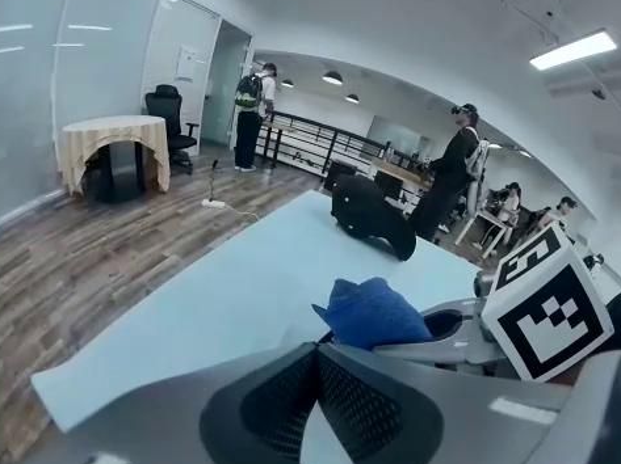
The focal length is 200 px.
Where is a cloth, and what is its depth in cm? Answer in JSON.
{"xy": [370, 308], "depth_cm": 18.3}
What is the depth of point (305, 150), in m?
3.747
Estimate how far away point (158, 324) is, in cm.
18.1
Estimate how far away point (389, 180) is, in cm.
343.0
